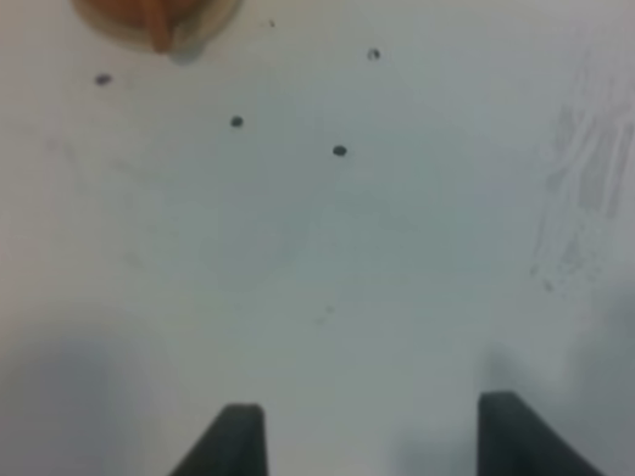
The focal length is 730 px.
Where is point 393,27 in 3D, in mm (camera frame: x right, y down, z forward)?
(48, -133, 465)

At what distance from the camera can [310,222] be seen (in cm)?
42.0

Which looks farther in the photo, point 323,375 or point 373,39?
point 373,39

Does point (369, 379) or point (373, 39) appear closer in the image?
point (369, 379)

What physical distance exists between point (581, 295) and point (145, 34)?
0.298 metres

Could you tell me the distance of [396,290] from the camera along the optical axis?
1.326ft

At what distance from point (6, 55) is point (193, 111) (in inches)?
4.77

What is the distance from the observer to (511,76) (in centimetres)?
45.2

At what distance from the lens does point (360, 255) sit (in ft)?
1.352

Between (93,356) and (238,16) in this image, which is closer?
(93,356)

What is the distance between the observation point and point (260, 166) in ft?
1.419

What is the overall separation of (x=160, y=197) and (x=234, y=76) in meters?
0.090

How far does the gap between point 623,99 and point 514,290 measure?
14.3 cm

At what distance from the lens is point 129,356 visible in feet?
1.290

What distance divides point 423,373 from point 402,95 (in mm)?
170

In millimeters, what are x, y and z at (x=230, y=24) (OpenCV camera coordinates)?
(-54, -134, 466)

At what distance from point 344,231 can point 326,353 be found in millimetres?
71

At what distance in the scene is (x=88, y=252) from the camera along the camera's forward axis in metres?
0.415

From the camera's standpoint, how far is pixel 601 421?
0.377 metres

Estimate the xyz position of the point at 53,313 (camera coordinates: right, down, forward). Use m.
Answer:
(-0.143, 0.041, 0.402)

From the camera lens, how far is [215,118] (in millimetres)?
444
